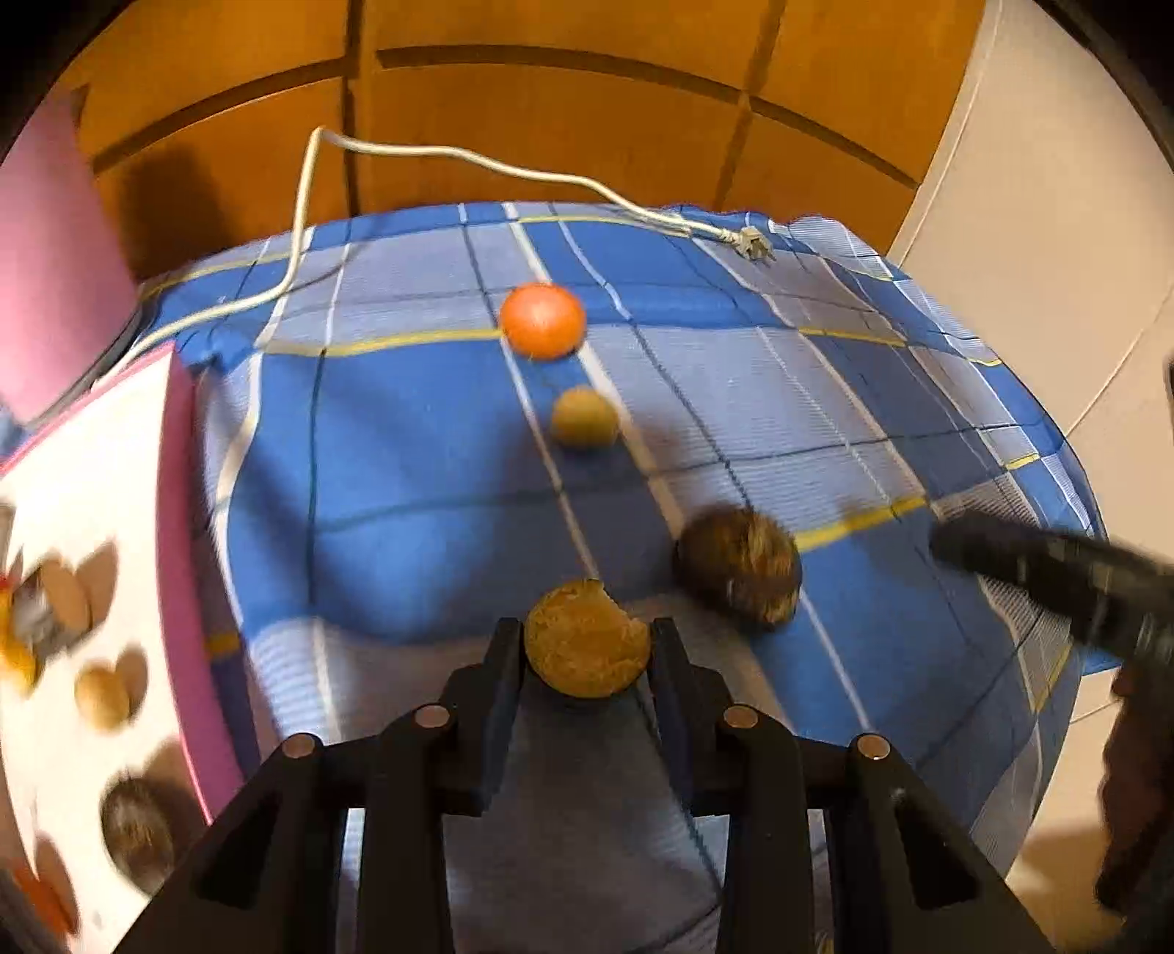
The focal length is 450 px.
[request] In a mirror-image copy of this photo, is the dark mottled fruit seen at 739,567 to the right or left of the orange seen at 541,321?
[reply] left
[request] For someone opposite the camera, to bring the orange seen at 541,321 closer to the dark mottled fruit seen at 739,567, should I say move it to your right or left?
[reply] left
